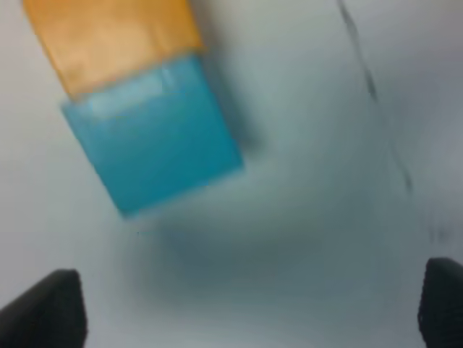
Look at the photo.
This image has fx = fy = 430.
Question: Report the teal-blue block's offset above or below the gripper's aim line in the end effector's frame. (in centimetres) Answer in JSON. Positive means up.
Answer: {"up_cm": 3.6}

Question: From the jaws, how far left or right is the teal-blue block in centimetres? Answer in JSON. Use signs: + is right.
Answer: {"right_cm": -2.7}

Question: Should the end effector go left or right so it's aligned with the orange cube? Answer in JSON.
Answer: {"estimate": "left"}

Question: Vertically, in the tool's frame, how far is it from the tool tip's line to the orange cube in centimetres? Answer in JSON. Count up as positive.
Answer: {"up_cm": 6.2}

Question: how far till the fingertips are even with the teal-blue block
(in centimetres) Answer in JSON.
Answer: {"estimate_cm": 2.4}

